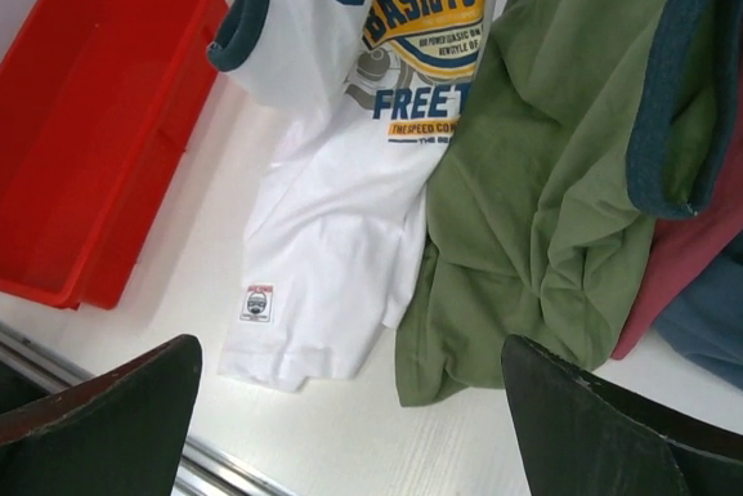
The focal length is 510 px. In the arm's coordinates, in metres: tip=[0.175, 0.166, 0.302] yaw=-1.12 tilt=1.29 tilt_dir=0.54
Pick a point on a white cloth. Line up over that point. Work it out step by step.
White cloth: pixel (335, 231)
Going straight down, the gripper lands at: (458, 438)
Offset right in the image ≈ -0.093 m
Offset up in the image ≈ 0.178 m
Image right, in the arm's axes = (cos(yaw), sin(yaw)) = (cos(-1.12), sin(-1.12)) = (0.436, -0.900)
Image up, in the arm's axes = (-sin(yaw), cos(yaw)) = (0.900, 0.436)
Move = offset right * image right + offset up * image up = -0.093 * (0.436, -0.900) + 0.178 * (0.900, 0.436) = (0.120, 0.161) m
Target = tip + move = (0.175, 0.166) + (0.120, 0.161) = (0.295, 0.327) m
Distance to move = sqrt(0.120^2 + 0.161^2) = 0.201 m
Already lined up (within 0.02 m)? 0.201 >= 0.02, so no
